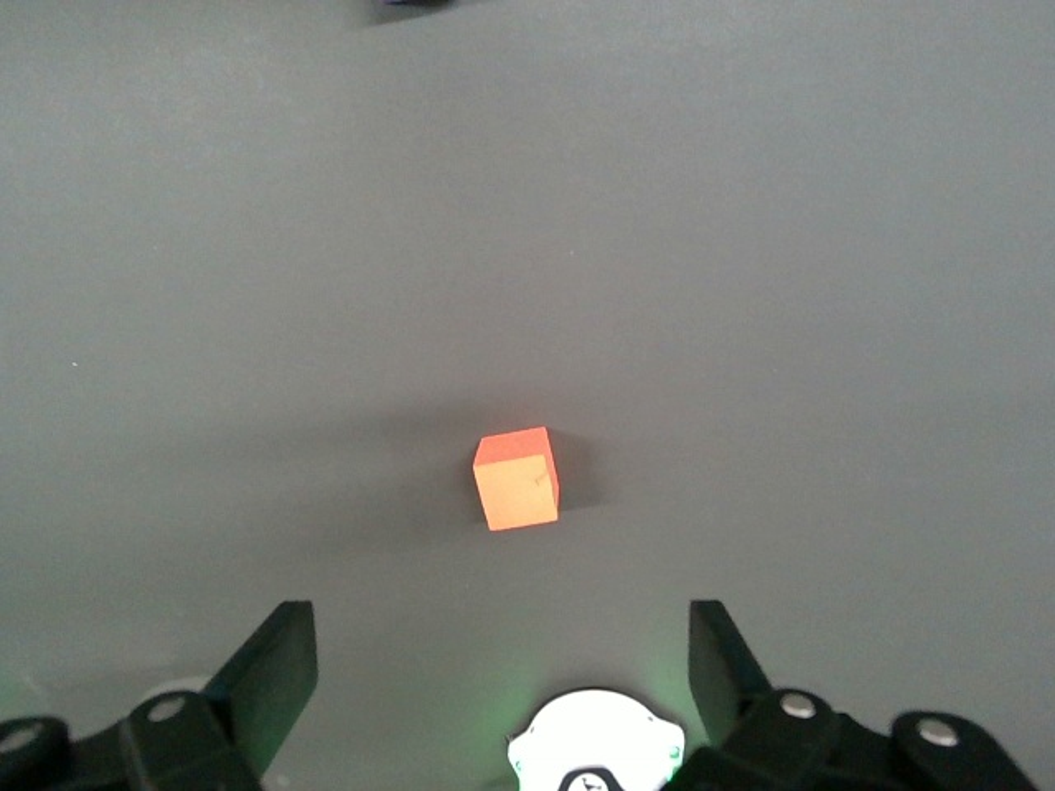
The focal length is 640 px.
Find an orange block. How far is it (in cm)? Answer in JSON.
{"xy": [515, 470], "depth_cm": 52.6}
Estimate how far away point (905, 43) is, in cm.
46.2
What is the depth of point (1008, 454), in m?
0.560
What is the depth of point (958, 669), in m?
0.636
